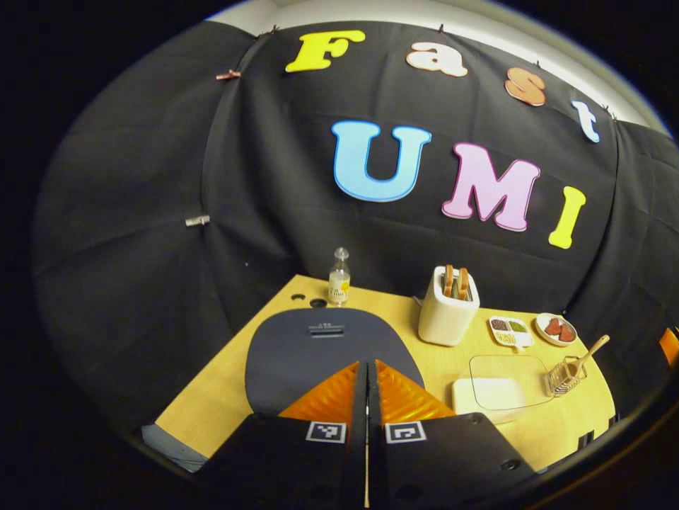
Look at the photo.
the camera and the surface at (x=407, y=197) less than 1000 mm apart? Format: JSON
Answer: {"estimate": true}
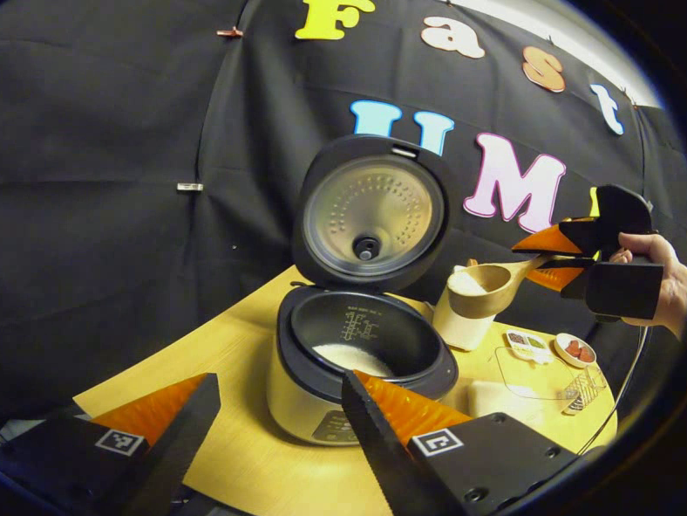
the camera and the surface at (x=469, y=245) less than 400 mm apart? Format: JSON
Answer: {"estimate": false}
